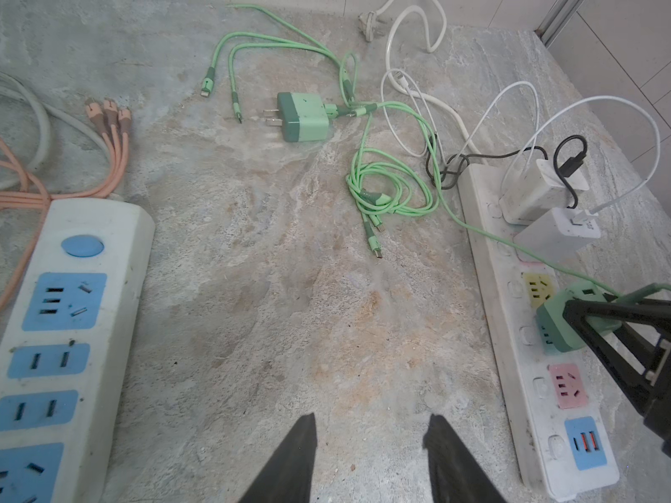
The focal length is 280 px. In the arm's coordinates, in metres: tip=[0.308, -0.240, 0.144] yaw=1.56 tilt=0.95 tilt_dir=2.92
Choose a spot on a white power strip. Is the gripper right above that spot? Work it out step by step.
White power strip: at (51, 395)
Where the gripper would land: (318, 422)
Gap right in the image ≈ -0.151 m
Gap up in the image ≈ 0.015 m
Image right, in the arm's axes = (cos(yaw), sin(yaw)) = (cos(1.56), sin(1.56)) = (0.011, 1.000)
Image up, in the arm's axes = (-sin(yaw), cos(yaw)) = (-1.000, 0.011)
Move = gap right · image right + gap up · image up = -0.151 · (0.011, 1.000) + 0.015 · (-1.000, 0.011) = (-0.017, -0.151) m
New position = tip + move = (0.308, -0.240) + (-0.017, -0.151) = (0.291, -0.391) m
Length of the move = √((-0.017)² + (-0.151)²) = 0.152 m
Lined up (within 0.02 m)? 0.152 ≥ 0.02, so no
